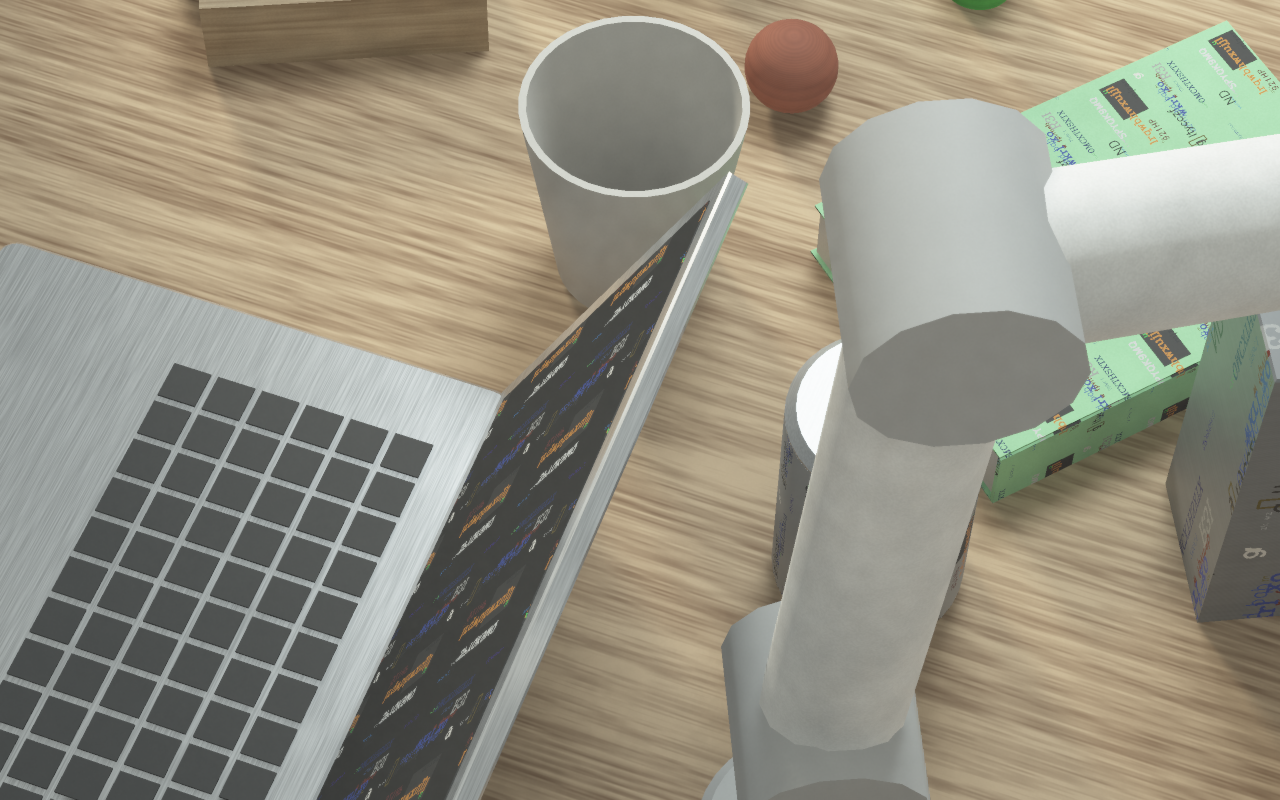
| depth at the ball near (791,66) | 129.8 centimeters. |
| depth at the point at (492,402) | 123.3 centimeters. |
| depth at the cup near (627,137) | 127.4 centimeters. |
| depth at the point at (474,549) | 111.2 centimeters. |
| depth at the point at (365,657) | 116.9 centimeters. |
